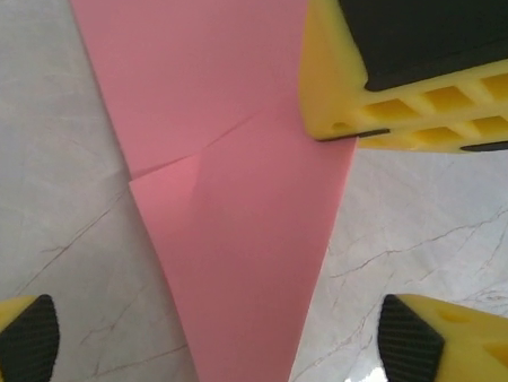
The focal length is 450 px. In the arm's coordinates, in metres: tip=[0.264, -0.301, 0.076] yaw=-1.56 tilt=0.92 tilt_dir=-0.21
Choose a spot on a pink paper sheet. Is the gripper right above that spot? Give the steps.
Pink paper sheet: pixel (190, 0)
Spot straight below the gripper: (167, 333)
Gap right in the image ≈ 0.002 m
Gap up in the image ≈ 0.127 m
Image right, in the arm's axes = (cos(yaw), sin(yaw)) = (cos(-1.56), sin(-1.56)) = (0.011, -1.000)
Image up, in the arm's axes = (-sin(yaw), cos(yaw)) = (1.000, 0.011)
Move = gap right × image right + gap up × image up = 0.002 × (0.011, -1.000) + 0.127 × (1.000, 0.011) = (0.127, -0.001) m
Goal = tip + move = (0.264, -0.301) + (0.127, -0.001) = (0.391, -0.302) m
Length of the move = √(0.127² + (-0.001)²) = 0.127 m
Lined up (within 0.02 m)? 0.127 ≥ 0.02, so no
